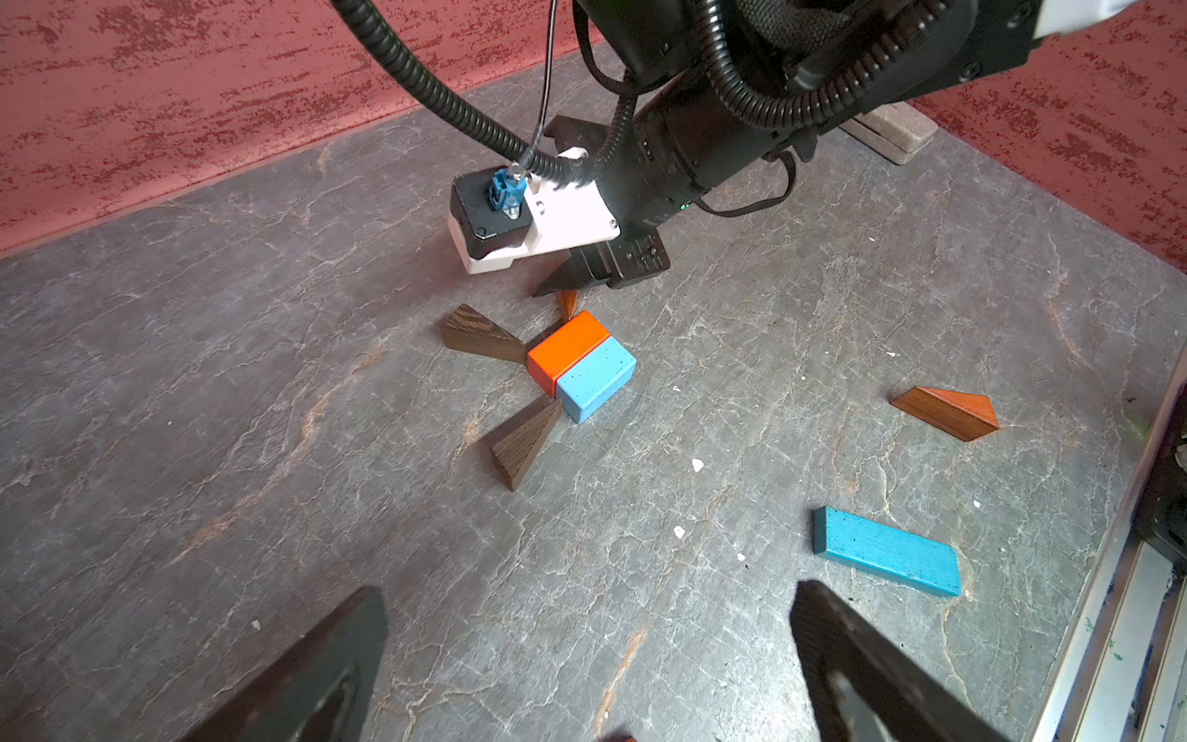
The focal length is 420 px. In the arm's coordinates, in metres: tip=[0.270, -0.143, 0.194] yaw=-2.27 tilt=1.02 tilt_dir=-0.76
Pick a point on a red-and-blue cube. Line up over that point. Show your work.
Red-and-blue cube: at (580, 365)
Spot straight below the gripper: (564, 624)
Gap right in the image ≈ 0.007 m
Gap up in the image ≈ 0.153 m
Image right, in the arm's axes = (cos(yaw), sin(yaw)) = (cos(-2.27), sin(-2.27)) = (-0.644, -0.765)
Image up, in the arm's axes = (-sin(yaw), cos(yaw)) = (0.765, -0.644)
Move = gap right × image right + gap up × image up = 0.007 × (-0.644, -0.765) + 0.153 × (0.765, -0.644) = (0.113, -0.104) m
Target = tip + move = (0.270, -0.143) + (0.113, -0.104) = (0.383, -0.247) m
Length of the move = √(0.113² + (-0.104)²) = 0.154 m
Lined up before the move (within 0.02 m)? 0.154 ≥ 0.02, so no
